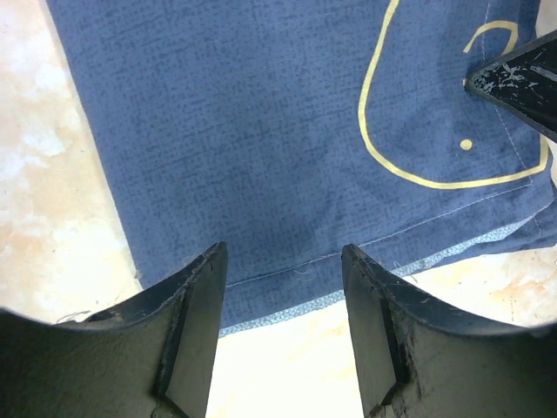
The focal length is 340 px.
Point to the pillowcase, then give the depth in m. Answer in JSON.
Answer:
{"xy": [261, 122], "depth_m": 0.185}

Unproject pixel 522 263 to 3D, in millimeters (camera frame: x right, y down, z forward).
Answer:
(185, 41, 259)

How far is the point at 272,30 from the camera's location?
174 millimetres

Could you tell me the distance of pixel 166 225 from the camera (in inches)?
7.55

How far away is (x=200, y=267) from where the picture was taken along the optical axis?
4.52 inches

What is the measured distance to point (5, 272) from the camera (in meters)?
0.192

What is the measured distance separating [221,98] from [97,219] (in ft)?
0.333

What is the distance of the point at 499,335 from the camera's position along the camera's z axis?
1.69 inches

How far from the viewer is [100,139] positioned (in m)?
0.186

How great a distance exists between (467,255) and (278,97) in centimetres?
15.1

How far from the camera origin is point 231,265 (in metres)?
0.202

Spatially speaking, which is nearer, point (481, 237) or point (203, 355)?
point (203, 355)

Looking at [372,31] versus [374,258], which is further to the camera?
[374,258]

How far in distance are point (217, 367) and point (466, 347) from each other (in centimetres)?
20.7

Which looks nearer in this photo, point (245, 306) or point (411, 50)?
point (411, 50)

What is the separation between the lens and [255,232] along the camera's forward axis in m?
0.200

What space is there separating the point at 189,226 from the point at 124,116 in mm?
68

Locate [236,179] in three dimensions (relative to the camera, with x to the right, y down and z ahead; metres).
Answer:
(-0.026, -0.017, 0.191)
